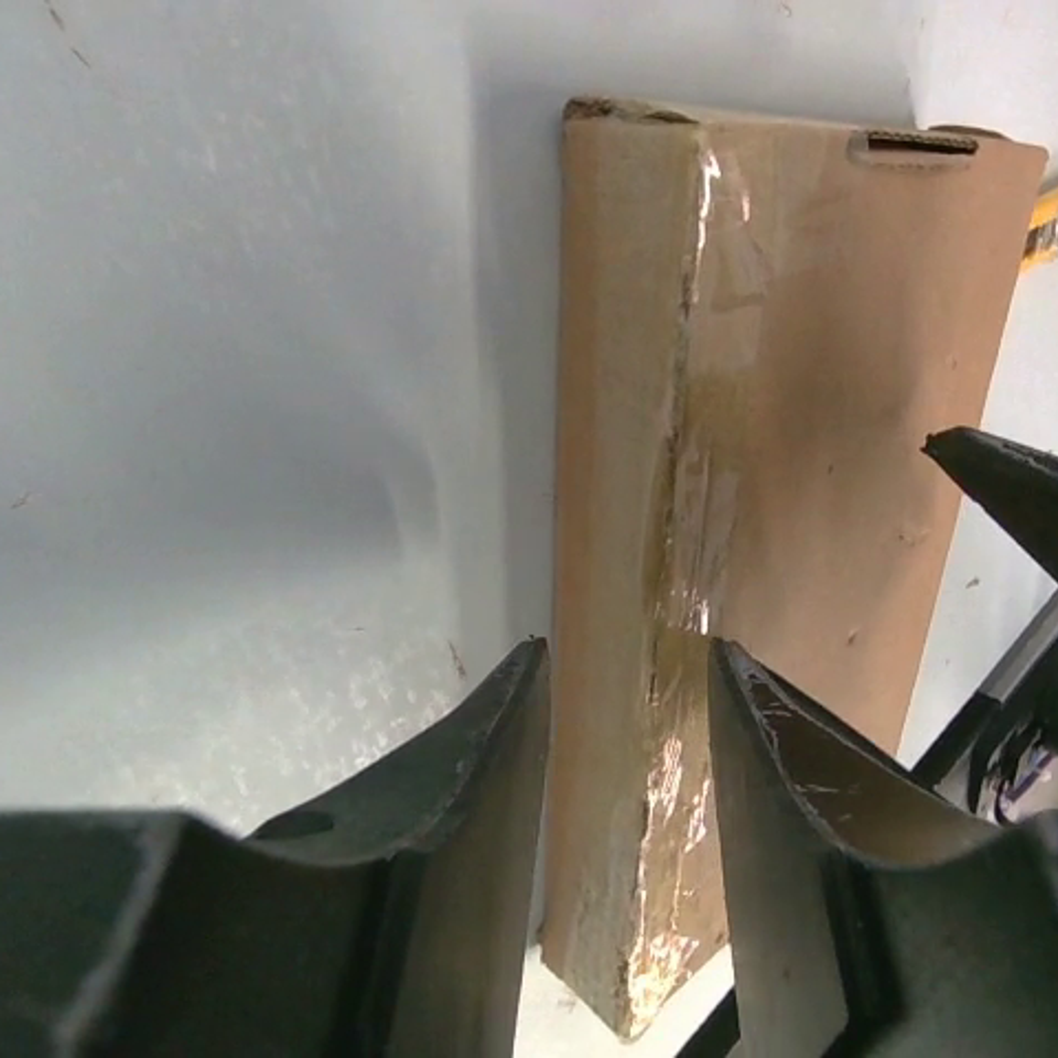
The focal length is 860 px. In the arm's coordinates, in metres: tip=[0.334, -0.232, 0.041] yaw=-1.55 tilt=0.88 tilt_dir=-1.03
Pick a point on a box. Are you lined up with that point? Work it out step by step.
Box: at (787, 287)
Spot straight below the gripper: (492, 577)
Offset right in the picture ≈ 0.045 m
Offset up in the picture ≈ 0.055 m
Picture right, in the arm's axes = (cos(yaw), sin(yaw)) = (cos(-1.55), sin(-1.55)) = (0.021, -1.000)
Picture up, in the arm's axes = (-sin(yaw), cos(yaw)) = (1.000, 0.021)
Move = offset right × picture right + offset up × picture up = 0.045 × (0.021, -1.000) + 0.055 × (1.000, 0.021) = (0.056, -0.044) m
Goal = tip + move = (0.334, -0.232) + (0.056, -0.044) = (0.390, -0.276) m
Length of the move = √(0.056² + (-0.044)²) = 0.071 m
Lined up (within 0.02 m)? 0.071 ≥ 0.02, so no
